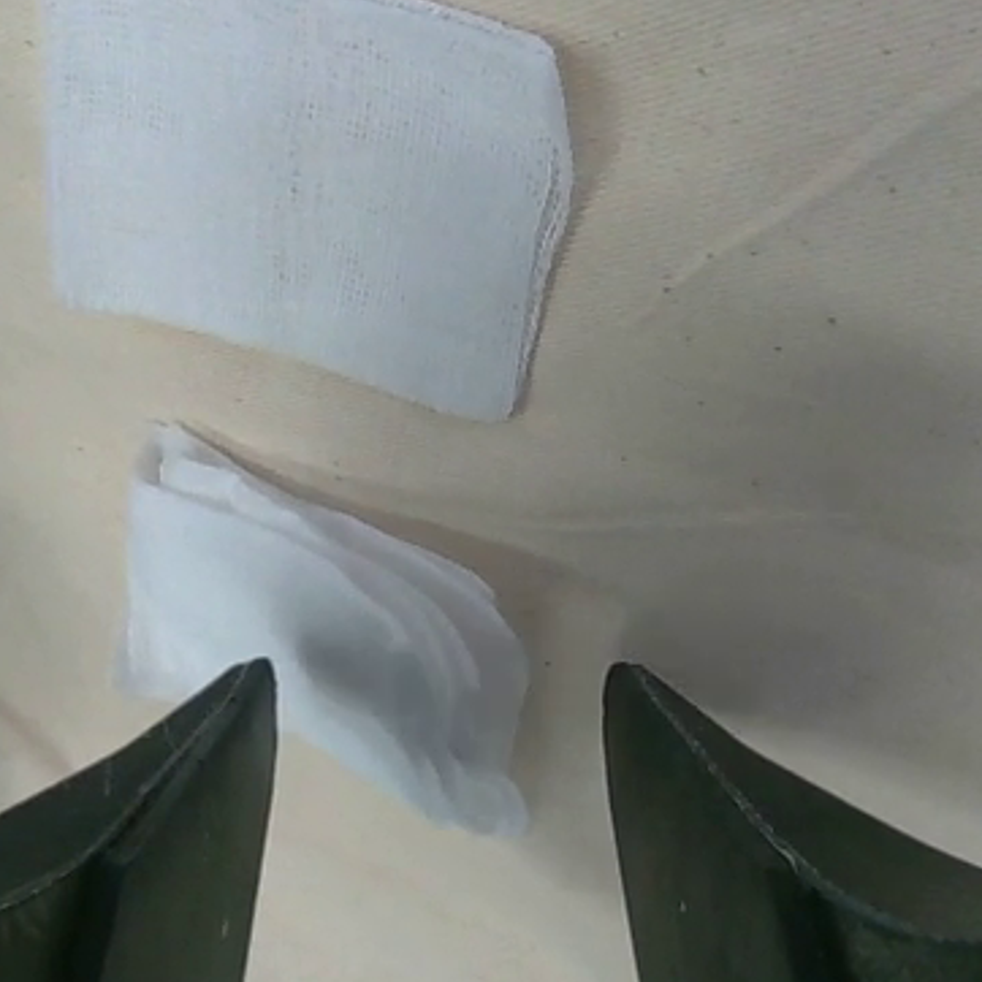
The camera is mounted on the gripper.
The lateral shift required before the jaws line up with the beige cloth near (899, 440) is 52 millimetres right.
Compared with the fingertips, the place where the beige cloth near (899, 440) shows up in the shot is higher.
